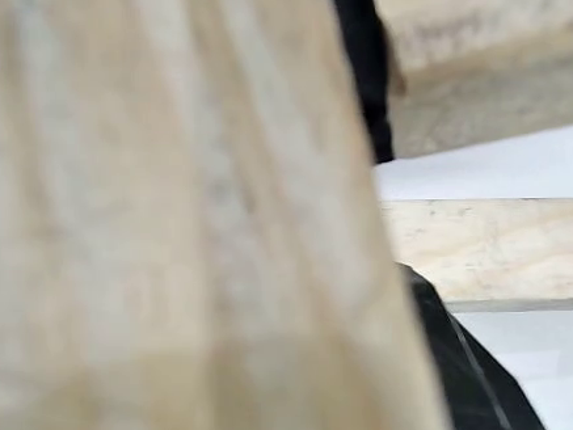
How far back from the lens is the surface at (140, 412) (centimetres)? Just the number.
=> 8.8
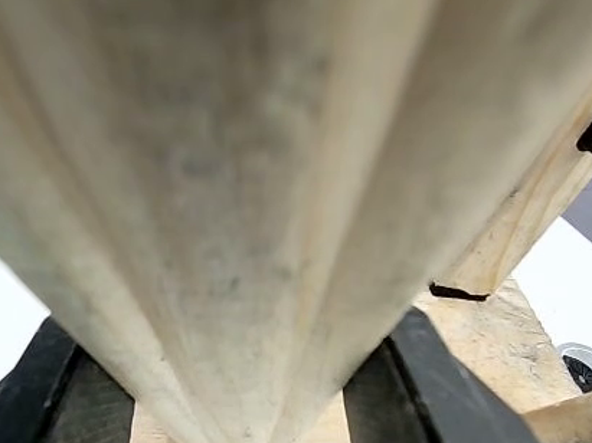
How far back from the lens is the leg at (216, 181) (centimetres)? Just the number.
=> 4.4
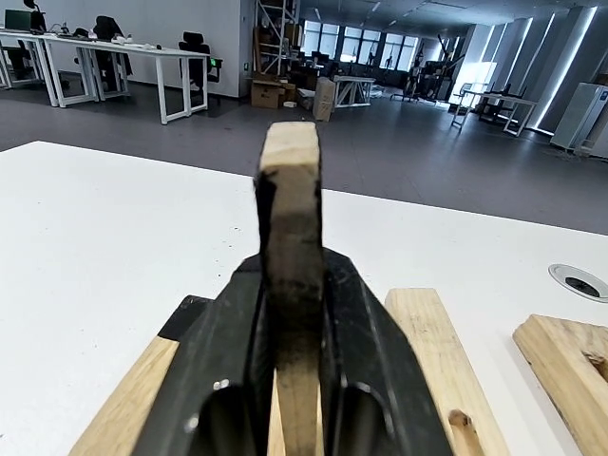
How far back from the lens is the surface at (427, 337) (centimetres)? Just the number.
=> 15.2
